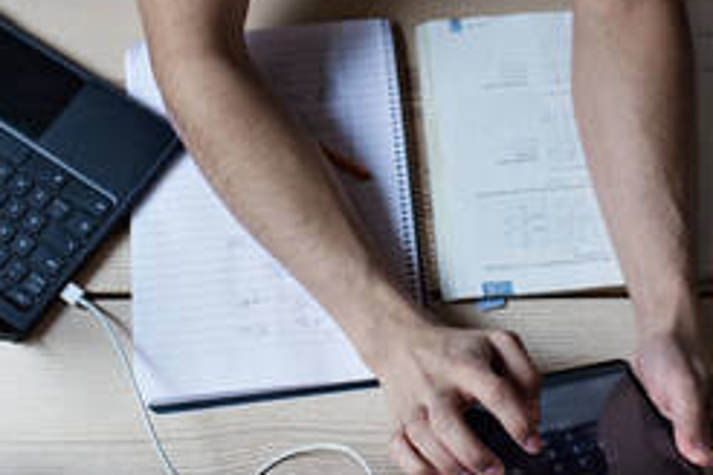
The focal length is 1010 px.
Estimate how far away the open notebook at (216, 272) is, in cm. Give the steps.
Endpoints: (272, 27), (272, 398)
True size ≈ 32.8 cm
Size in pixels = 398 − 27 = 371 px
Depth = focal length × true size / size in pixels = 1010 × 32.8 / 371 = 89.3 cm
